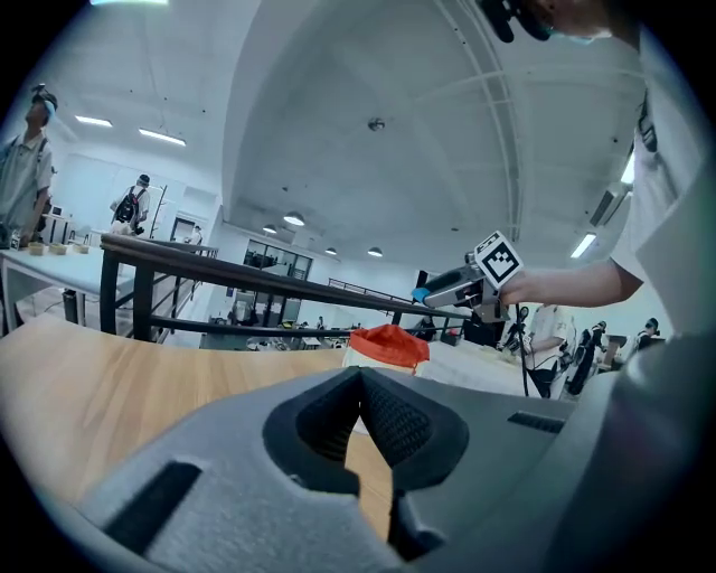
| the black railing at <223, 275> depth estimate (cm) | 48 |
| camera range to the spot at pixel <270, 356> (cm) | 51 |
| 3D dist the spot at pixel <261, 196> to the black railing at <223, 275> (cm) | 549 |
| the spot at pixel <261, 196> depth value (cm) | 449 |
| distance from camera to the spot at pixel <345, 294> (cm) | 86 |
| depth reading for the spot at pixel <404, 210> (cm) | 421 |
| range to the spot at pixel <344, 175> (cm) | 329 |
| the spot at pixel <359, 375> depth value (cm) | 10 |
